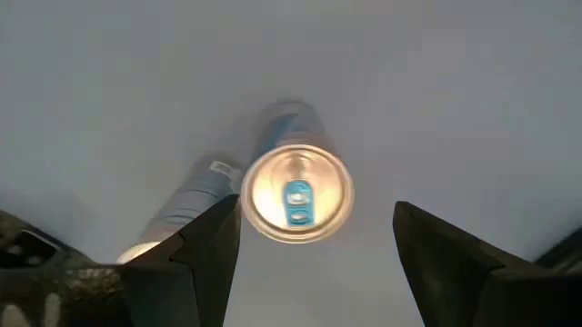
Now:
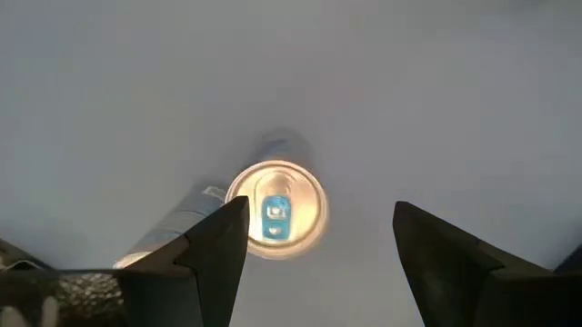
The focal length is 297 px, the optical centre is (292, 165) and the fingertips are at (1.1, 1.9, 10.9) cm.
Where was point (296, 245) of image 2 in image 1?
[317, 231]
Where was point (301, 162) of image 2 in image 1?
[322, 142]
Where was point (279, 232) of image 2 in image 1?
[302, 219]
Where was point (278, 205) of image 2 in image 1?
[300, 191]
